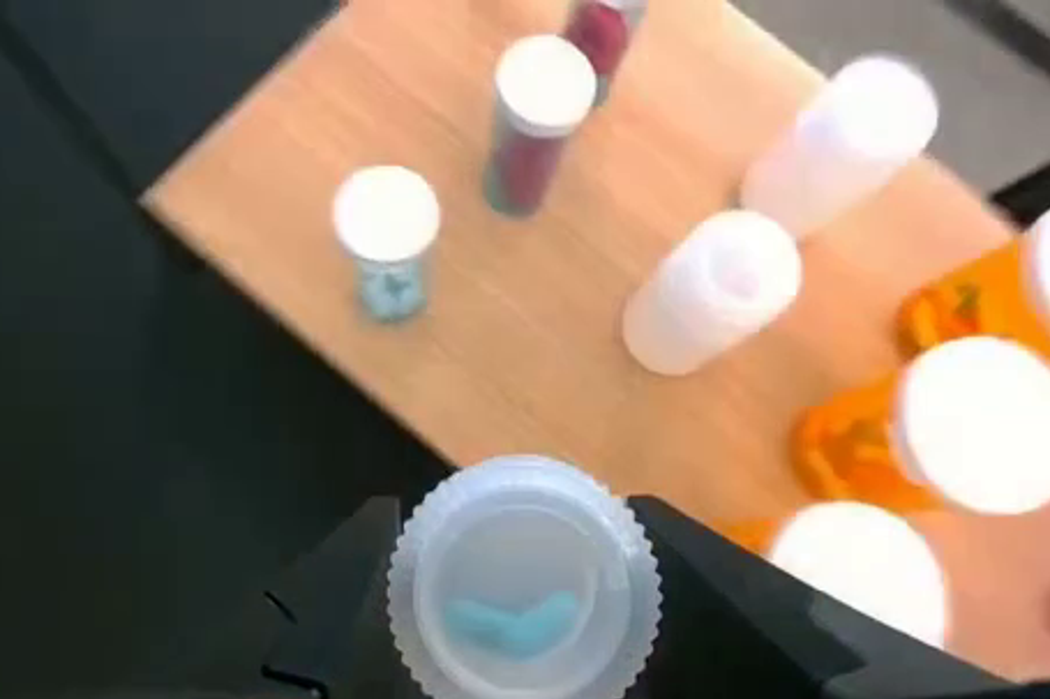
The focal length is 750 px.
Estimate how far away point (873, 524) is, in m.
0.18
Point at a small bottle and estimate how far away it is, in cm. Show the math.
Pixel: (861, 134)
Edge pixels: (802, 111), (879, 188)
Size in pixels = sqrt((879 - 802)^2 + (188 - 111)^2) = 109 px
True size ≈ 3.2 cm
Distance from the camera = focal length * true size / size in pixels = 750 * 3.2 / 109 = 22.0 cm
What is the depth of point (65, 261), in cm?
29.3
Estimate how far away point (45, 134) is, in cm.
30.1
